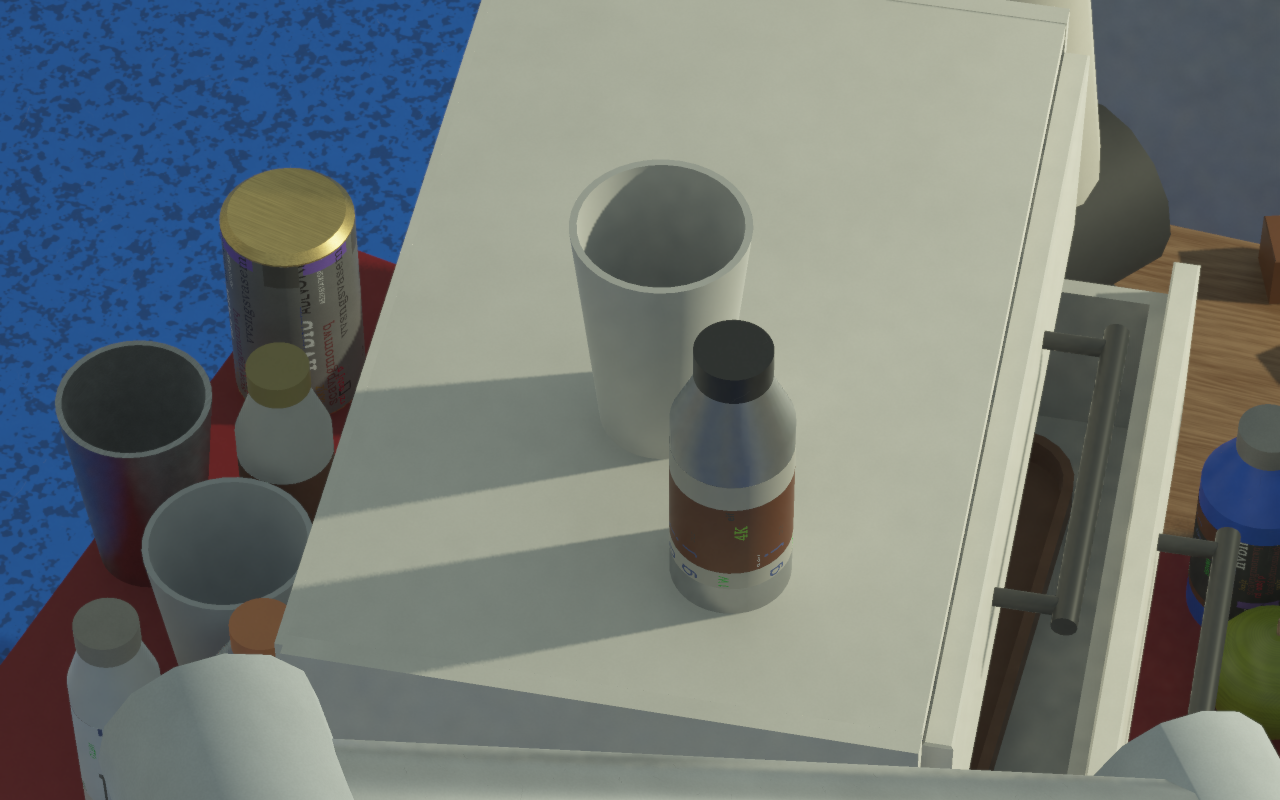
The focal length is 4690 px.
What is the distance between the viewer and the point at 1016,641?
2.066 meters

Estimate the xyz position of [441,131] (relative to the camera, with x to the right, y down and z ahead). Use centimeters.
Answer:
(-8.3, -11.3, 196.8)

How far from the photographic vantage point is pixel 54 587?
133.16 inches

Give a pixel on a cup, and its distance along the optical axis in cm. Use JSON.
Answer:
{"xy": [654, 285], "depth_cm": 184.6}

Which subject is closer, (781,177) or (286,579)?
(781,177)

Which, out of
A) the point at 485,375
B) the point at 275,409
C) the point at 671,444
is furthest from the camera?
the point at 275,409

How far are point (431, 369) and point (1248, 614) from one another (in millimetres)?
502

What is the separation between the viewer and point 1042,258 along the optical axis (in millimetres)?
1933

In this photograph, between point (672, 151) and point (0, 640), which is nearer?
point (672, 151)

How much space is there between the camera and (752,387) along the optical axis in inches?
67.45

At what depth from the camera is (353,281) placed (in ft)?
7.553

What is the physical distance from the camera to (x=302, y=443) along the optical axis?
220.0 centimetres

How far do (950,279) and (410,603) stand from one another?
0.273m

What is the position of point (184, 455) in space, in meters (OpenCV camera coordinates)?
(-0.215, 0.026, 2.209)

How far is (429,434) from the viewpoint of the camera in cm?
185.7

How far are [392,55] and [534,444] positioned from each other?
191.7cm

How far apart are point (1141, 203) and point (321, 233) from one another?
0.397 meters

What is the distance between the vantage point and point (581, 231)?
179.5cm
